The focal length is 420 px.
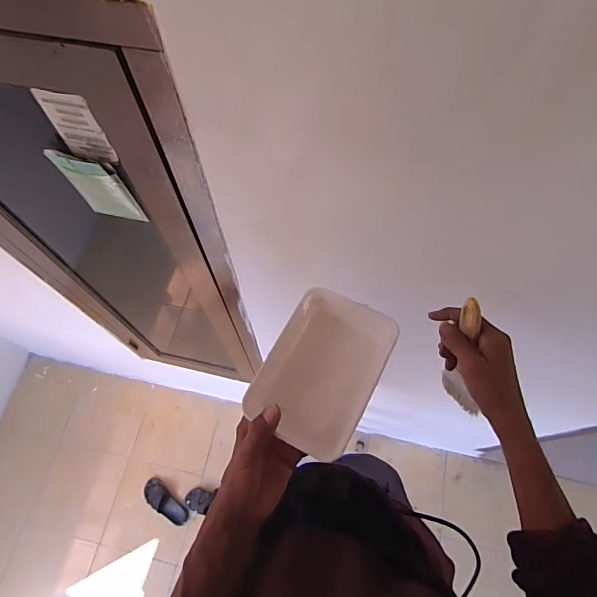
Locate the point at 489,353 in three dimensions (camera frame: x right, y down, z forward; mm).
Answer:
(208, 61, 465)

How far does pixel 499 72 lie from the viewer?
870 mm

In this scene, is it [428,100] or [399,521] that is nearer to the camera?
[399,521]

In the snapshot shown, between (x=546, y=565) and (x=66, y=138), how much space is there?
2.472ft

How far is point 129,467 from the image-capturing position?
7.449 ft

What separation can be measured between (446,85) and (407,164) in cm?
20.5

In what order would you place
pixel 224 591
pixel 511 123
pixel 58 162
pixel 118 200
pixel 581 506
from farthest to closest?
pixel 581 506, pixel 511 123, pixel 118 200, pixel 58 162, pixel 224 591

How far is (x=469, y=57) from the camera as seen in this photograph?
89.4 cm

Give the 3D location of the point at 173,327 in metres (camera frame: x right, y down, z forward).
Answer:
(-0.773, 0.182, 2.580)

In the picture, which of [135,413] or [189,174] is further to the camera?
[135,413]

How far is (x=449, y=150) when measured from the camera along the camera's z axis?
1.024 m

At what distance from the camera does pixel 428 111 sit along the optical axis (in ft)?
3.369

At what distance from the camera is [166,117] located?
478 millimetres

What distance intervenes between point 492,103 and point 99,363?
228.3 centimetres

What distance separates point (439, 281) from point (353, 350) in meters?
1.065

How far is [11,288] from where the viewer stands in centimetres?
208.8

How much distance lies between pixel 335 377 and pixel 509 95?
29.43 inches

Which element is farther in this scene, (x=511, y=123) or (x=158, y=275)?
(x=158, y=275)

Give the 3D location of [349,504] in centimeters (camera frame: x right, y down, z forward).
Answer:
(6.5, 26.3, 53.8)

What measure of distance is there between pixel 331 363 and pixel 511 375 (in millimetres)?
196

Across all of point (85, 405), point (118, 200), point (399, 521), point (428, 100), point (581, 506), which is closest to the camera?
point (399, 521)

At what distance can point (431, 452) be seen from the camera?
7.086ft

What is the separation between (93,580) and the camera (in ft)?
6.911
